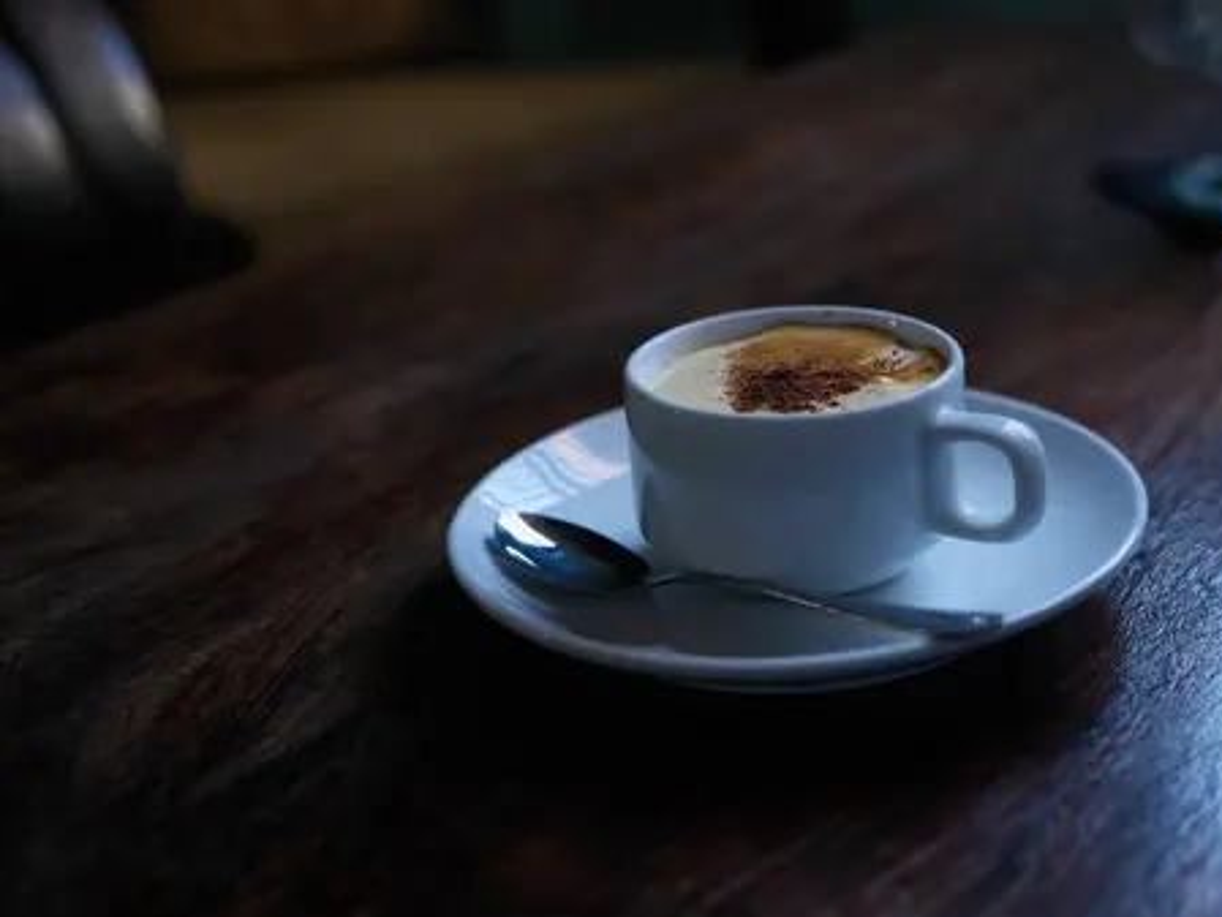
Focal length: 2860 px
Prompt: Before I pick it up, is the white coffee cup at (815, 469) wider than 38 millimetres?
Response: yes

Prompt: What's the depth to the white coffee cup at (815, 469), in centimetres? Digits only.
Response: 62.7

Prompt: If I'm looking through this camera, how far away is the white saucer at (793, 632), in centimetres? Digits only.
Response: 62.7

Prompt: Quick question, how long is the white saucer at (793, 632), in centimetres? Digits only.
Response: 15.2

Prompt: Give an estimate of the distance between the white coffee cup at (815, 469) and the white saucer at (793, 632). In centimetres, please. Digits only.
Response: 3.6

